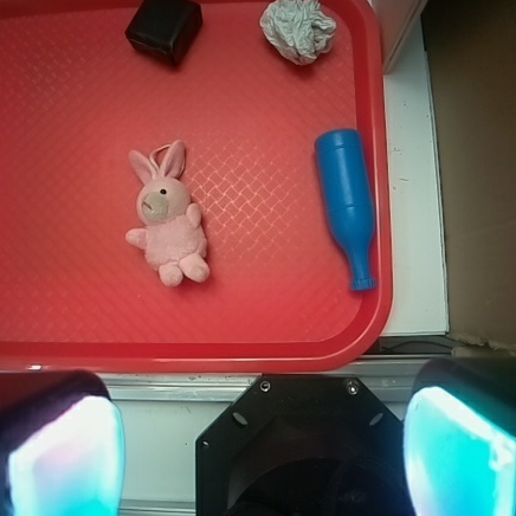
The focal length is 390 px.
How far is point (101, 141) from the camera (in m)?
0.297
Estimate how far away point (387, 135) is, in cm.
29.3
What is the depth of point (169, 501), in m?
0.278
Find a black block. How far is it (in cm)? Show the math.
Position in the image: (163, 25)
Edge pixels: (136, 12), (193, 40)
Size in the image = √((193 - 136)² + (40 - 12)²) = 64 px
Real size ≈ 4.6 cm
Distance = focal length · real size / size in the image = 390 · 4.6 / 64 = 28.0 cm
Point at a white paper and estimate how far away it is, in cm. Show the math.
Position in the image: (297, 25)
Edge pixels: (274, 1), (326, 52)
Size in the image = √((326 - 274)² + (52 - 1)²) = 73 px
Real size ≈ 5.1 cm
Distance = focal length · real size / size in the image = 390 · 5.1 / 73 = 27.2 cm
